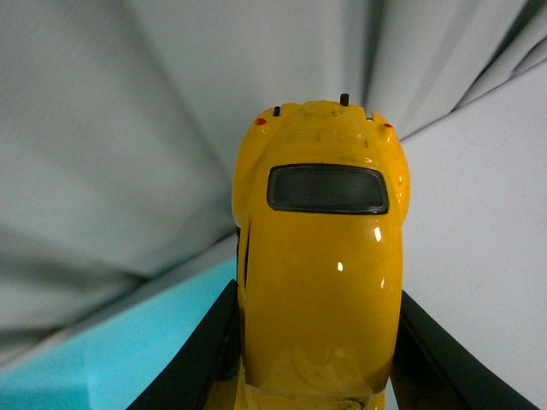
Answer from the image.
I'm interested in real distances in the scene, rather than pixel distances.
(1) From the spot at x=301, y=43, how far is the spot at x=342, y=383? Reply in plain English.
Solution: Looks like 149 millimeters.
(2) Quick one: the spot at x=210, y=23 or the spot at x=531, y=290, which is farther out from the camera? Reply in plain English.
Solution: The farther one is the spot at x=531, y=290.
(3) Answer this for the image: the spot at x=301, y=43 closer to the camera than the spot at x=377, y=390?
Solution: no
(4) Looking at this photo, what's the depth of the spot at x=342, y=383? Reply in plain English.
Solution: Close to 72 millimeters.
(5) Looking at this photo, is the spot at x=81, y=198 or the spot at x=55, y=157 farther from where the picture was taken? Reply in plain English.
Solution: The spot at x=81, y=198, by depth.
